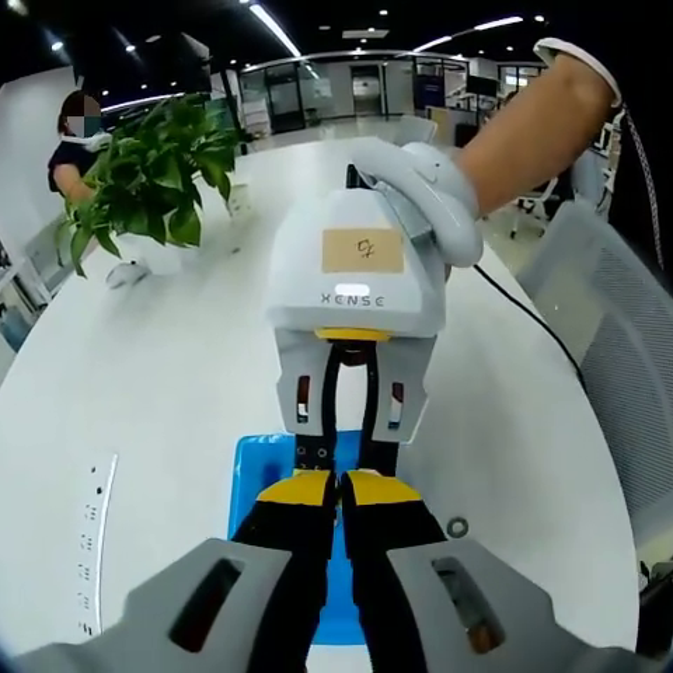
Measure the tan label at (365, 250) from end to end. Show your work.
True size ≈ 2.5 cm
Edge pixels: (323, 250), (401, 250)
Size in the image = 401 - 323 = 78 px
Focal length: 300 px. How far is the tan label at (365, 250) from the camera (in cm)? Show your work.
Depth = focal length × true size / size in the image = 300 × 2.5 / 78 = 9.6 cm
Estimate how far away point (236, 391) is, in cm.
32.6
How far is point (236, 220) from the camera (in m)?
0.65
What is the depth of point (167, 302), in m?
0.47
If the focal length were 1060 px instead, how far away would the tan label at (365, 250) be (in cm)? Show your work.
Depth = focal length × true size / size in the image = 1060 × 2.5 / 78 = 34.0 cm
